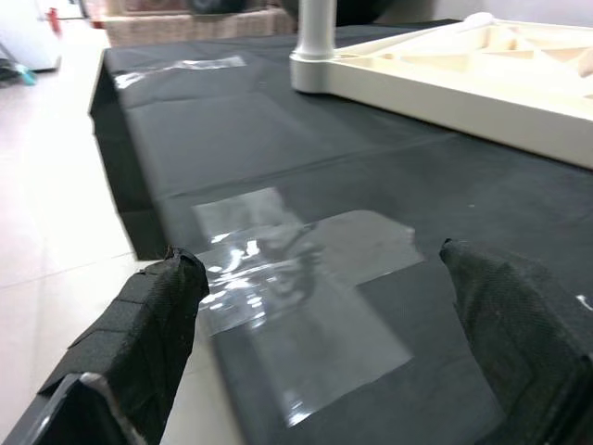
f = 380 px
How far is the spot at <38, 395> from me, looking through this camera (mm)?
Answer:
57 millimetres
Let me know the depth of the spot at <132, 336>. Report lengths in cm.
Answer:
6.5 centimetres
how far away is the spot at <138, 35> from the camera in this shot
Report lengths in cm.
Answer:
104.3 centimetres
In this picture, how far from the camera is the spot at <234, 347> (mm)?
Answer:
160 millimetres
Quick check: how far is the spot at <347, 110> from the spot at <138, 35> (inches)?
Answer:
36.3 inches
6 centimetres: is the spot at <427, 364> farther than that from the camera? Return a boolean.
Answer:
true
